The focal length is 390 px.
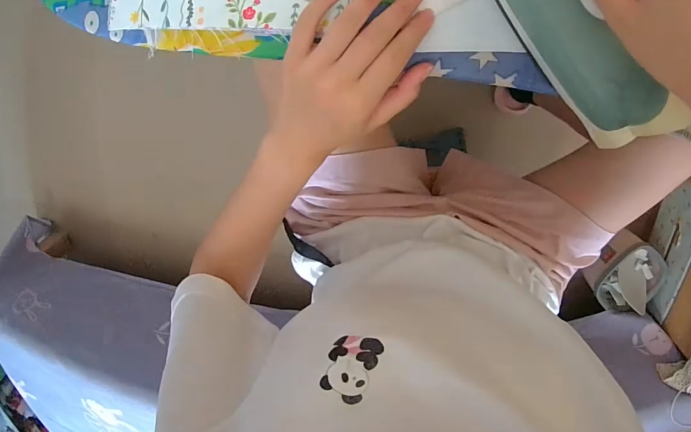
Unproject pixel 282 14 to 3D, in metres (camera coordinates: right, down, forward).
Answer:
(-0.049, -0.136, 0.245)

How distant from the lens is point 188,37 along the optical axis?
258 millimetres

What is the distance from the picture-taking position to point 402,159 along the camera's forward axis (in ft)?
1.74

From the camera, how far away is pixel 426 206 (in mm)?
470

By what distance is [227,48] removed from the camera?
26.3 cm

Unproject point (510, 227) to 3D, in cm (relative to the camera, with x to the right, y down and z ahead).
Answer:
(19.9, 1.7, 44.7)

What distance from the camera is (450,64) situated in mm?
253

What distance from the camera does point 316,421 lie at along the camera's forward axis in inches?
8.51

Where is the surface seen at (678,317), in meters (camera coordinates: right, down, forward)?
(0.731, 0.269, 0.636)

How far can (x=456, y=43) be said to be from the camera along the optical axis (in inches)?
9.62

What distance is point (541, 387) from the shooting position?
0.21 metres

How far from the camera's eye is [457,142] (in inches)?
27.57
